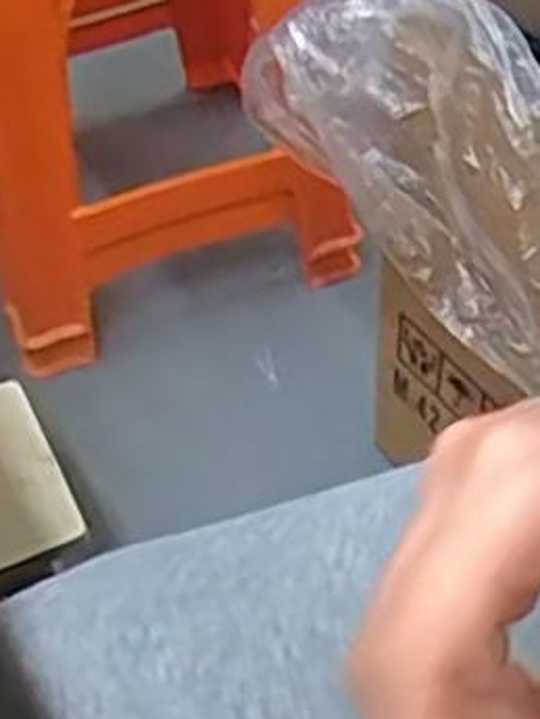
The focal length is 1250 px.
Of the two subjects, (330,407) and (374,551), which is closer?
(374,551)

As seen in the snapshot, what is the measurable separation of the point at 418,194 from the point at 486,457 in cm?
55.7

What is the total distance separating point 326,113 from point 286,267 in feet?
1.51

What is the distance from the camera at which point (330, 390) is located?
116.3 centimetres

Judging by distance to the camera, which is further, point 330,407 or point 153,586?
point 330,407

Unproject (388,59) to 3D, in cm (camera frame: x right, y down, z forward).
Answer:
(7.0, -17.8, 73.4)

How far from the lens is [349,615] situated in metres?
0.37

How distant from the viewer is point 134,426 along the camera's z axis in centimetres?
111.8

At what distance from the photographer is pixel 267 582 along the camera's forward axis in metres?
0.39

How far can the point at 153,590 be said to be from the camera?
41.8 centimetres

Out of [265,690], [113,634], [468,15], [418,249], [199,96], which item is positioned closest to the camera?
[265,690]

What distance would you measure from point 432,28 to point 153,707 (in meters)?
0.45

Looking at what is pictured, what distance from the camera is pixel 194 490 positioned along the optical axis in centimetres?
114.4

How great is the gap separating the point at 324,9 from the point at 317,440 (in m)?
0.52

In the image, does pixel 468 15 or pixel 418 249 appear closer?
pixel 468 15

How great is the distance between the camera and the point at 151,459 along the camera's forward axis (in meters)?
1.13

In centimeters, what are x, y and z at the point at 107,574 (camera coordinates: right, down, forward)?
(-5.6, 7.4, 43.9)

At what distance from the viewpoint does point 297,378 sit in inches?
45.52

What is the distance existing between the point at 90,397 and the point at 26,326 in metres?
0.09

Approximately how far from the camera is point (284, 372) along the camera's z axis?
115.5cm

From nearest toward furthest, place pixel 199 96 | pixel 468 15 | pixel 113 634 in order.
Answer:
pixel 113 634 → pixel 468 15 → pixel 199 96

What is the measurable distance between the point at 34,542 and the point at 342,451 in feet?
1.37

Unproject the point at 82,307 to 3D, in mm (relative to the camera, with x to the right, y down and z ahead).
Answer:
(-167, -47, 1132)
